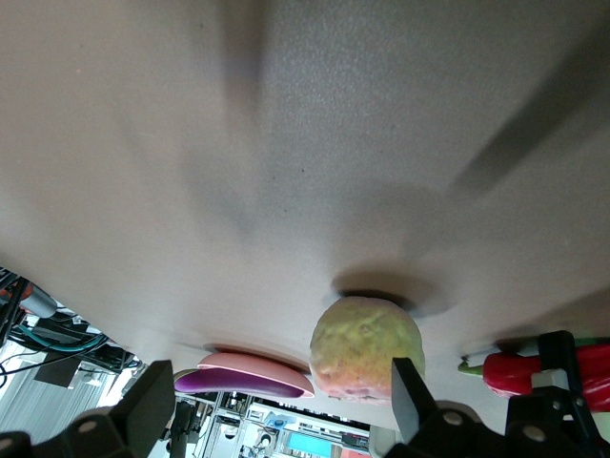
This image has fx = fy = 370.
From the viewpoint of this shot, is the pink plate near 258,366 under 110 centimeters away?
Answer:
yes
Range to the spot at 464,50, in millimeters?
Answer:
97 millimeters
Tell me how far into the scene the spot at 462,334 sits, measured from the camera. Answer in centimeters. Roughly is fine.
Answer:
28 centimeters
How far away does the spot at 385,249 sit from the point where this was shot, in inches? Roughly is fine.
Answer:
8 inches
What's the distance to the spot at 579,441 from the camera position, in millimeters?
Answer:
198 millimeters
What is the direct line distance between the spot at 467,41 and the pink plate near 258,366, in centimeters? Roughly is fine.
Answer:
52 centimeters
